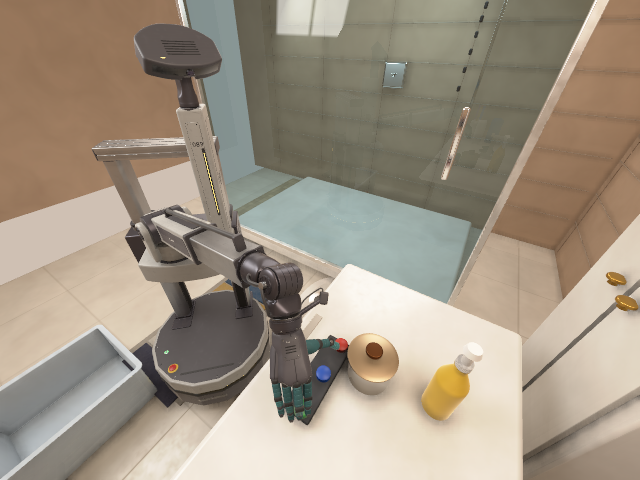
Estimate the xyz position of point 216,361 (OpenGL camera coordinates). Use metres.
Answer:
(-0.534, -0.627, -1.324)

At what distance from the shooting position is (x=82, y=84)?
289.8 cm

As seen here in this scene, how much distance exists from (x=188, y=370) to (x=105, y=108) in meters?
3.52

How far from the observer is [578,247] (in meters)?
2.11

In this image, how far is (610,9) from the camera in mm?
1684

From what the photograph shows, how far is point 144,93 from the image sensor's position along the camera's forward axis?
3.43 m

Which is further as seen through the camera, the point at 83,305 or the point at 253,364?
the point at 83,305

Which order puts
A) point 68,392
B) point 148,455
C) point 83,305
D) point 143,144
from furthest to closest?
point 83,305
point 68,392
point 148,455
point 143,144

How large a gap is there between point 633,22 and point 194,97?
9.004 ft

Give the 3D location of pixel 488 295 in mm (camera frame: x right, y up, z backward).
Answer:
(1348, -444, -2053)

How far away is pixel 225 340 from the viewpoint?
141.9 cm

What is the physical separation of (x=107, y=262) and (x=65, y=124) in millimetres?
1902

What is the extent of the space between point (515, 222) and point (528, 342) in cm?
195.3

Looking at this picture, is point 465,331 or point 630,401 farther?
point 465,331

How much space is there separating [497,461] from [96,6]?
4.70 metres

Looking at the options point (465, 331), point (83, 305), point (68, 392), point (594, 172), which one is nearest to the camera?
point (465, 331)

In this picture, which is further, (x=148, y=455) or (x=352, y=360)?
(x=148, y=455)

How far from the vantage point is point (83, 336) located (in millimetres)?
1388

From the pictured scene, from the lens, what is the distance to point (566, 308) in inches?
36.03

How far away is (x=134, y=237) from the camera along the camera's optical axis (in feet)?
3.67

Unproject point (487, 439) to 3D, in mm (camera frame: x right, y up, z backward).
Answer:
(398, -474, -610)

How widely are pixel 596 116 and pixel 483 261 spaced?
1.35 meters

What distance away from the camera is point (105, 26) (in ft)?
9.51
